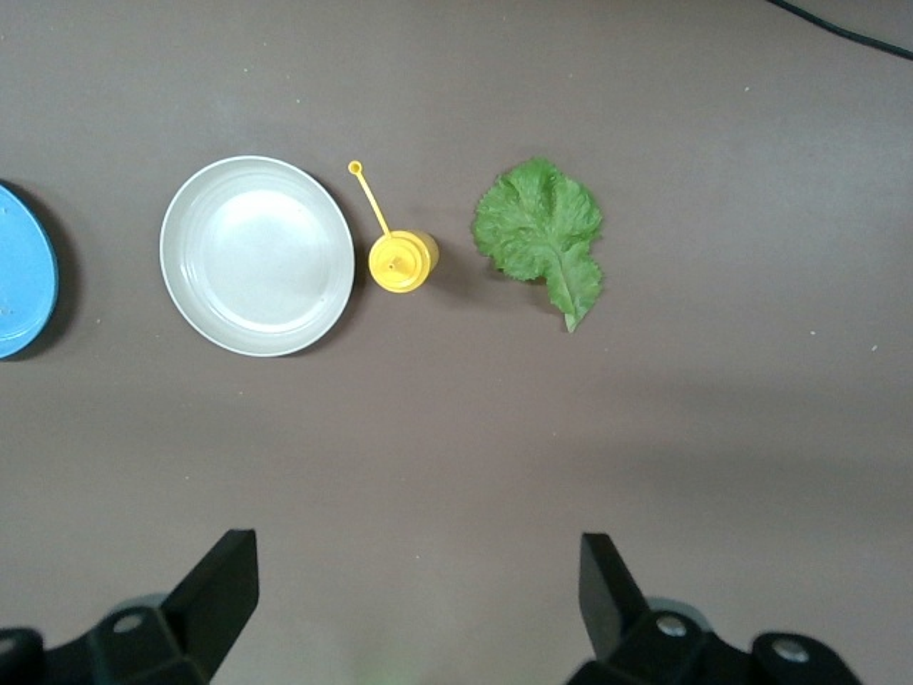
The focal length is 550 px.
Input: what's the real distance the leaf at (537, 221) to the blue plate at (26, 253)
In inches, please.
Output: 20.7
Input: The leaf — how wide is it in reality (inches)?
Output: 5.6
Input: How far does the blue plate lie from the point of view of this shot (inches)?
Output: 22.4
